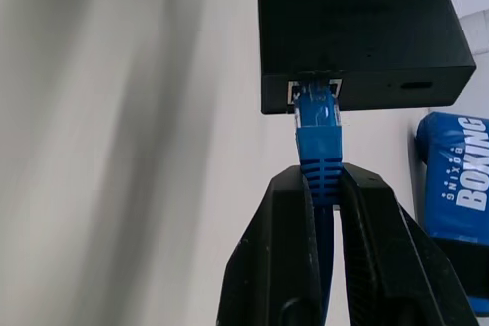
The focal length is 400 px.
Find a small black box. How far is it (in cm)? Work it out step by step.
Position in the image: (371, 24)
Opposite edges: (260, 37), (461, 29)
Apparent size = √((461 − 260)² + (37 − 29)²) = 201 px
Actual size ≈ 5.4 cm
Depth = focal length × actual size ÷ apparent size = 400 × 5.4 ÷ 201 = 10.7 cm
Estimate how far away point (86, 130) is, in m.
0.154
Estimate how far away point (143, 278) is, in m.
0.166
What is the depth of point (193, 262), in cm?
19.1
